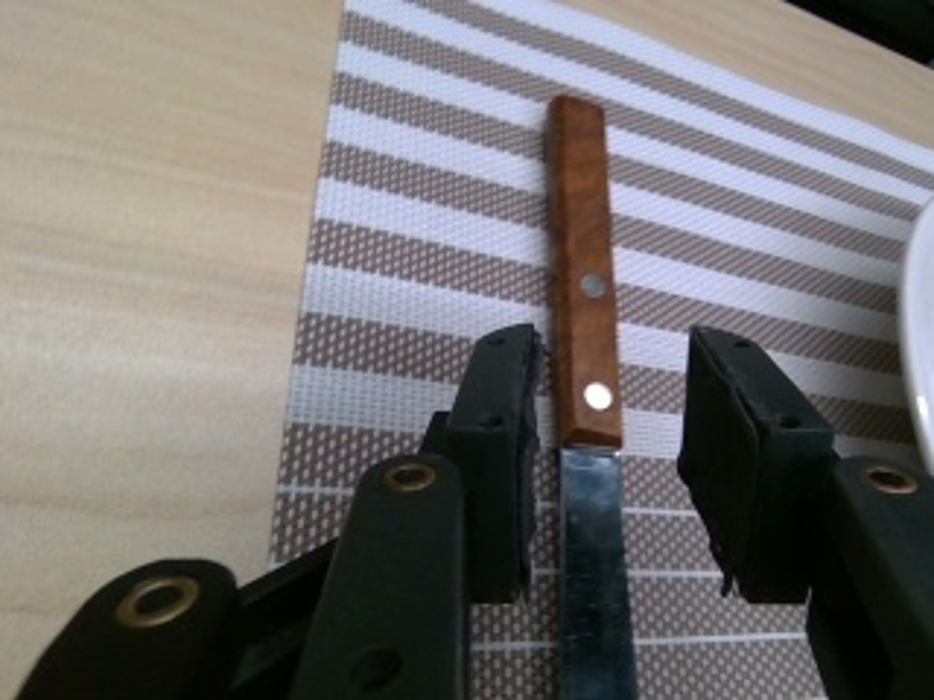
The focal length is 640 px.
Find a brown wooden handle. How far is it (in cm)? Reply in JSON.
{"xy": [579, 211], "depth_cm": 15.3}
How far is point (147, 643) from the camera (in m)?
0.050
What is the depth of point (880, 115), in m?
0.267
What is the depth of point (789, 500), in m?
0.074
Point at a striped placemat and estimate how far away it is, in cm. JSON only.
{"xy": [769, 193], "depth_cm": 20.6}
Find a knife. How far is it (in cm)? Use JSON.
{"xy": [596, 625], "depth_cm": 9.6}
